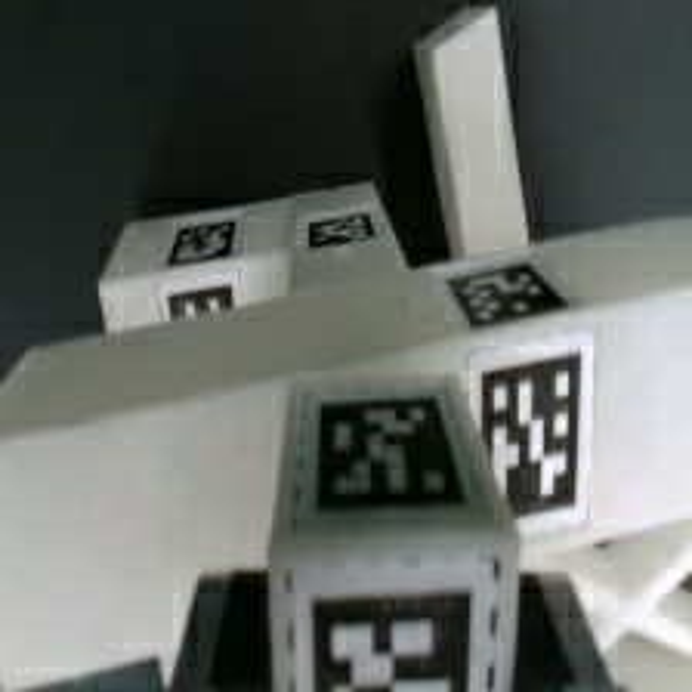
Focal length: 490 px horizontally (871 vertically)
**closer one? the surface at [109, 356] / the surface at [338, 78]**
The surface at [109, 356] is closer to the camera.

**closer one? the surface at [112, 75] / the surface at [631, 498]**
The surface at [631, 498] is closer to the camera.

**camera to the surface at [245, 434] distance pls**
94mm from the camera.

**What distance is there between the surface at [112, 75] and the surface at [406, 362]?**
Roughly 134mm in a straight line.

**Between the surface at [140, 529] and the surface at [245, 434], how far is it?**
Estimated: 23mm.

**Distance, the surface at [631, 498] to the surface at [109, 356]?**
Roughly 115mm.

**depth of the surface at [406, 362]**
It's about 97mm away.

**The surface at [140, 529] is how far from the camera?**
95mm or so.

